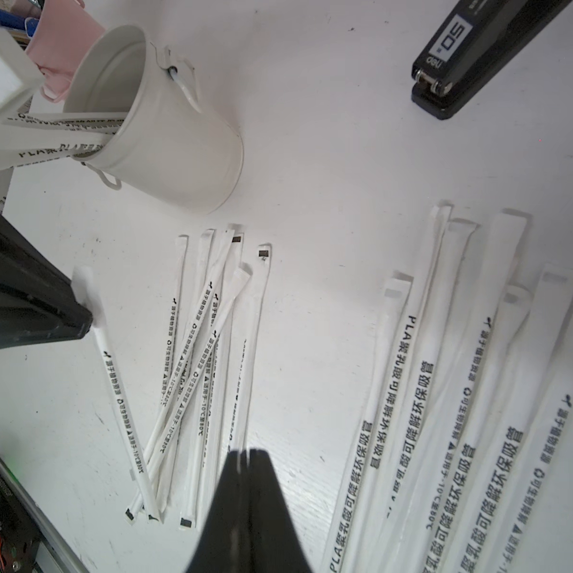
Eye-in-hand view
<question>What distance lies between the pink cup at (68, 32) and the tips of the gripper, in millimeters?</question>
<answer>399 millimeters</answer>
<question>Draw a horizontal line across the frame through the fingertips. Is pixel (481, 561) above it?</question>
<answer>no</answer>
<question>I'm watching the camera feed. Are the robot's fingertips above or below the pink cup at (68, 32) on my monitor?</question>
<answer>below</answer>
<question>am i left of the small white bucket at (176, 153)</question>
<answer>no</answer>
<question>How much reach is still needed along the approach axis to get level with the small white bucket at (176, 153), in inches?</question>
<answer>7.4 inches</answer>
